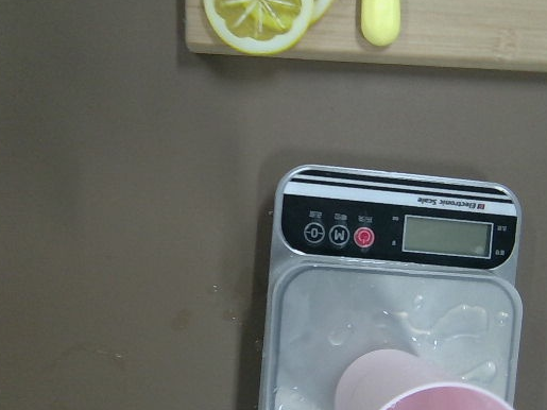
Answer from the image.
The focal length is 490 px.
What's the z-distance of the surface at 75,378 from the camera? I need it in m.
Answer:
0.292 meters
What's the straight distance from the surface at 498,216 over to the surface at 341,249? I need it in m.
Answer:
0.097 meters
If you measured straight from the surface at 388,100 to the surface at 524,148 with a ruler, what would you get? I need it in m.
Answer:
0.094 meters
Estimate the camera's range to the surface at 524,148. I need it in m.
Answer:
0.313 meters
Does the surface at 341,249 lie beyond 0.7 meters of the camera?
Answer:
No
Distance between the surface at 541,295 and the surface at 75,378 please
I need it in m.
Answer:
0.296 meters
